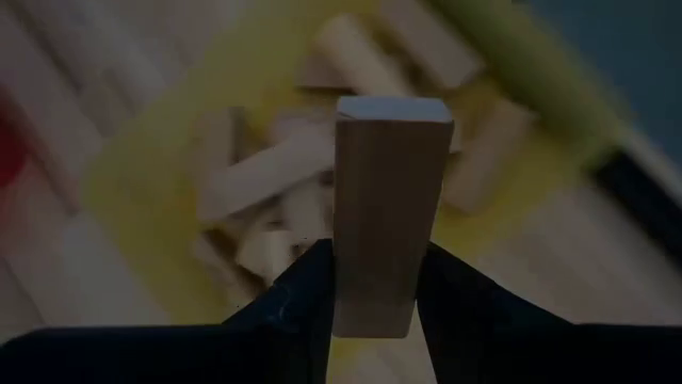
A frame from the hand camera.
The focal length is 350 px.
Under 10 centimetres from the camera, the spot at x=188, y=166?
no
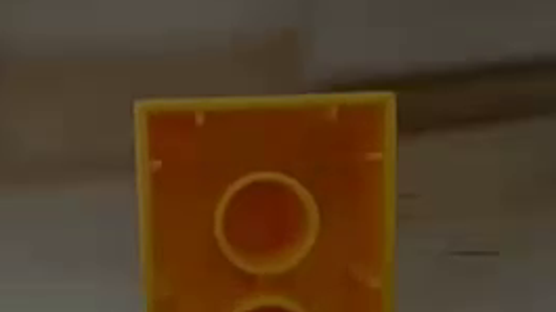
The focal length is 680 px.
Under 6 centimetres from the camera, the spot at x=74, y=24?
no
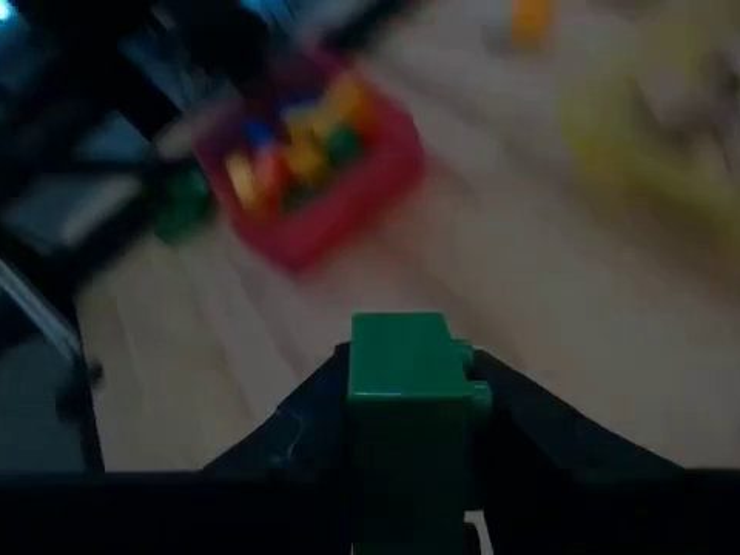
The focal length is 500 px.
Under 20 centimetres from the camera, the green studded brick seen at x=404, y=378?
yes
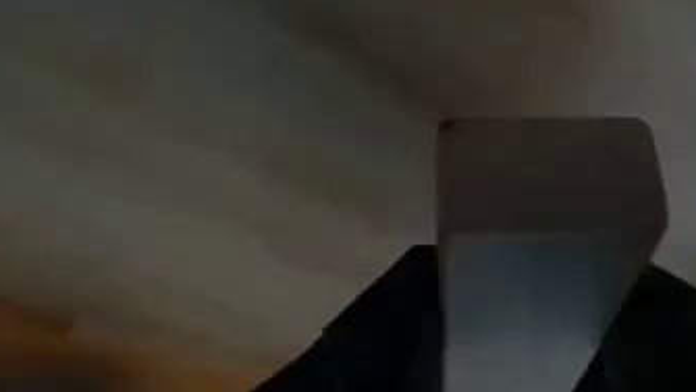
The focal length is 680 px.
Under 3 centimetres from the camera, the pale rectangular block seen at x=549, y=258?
no
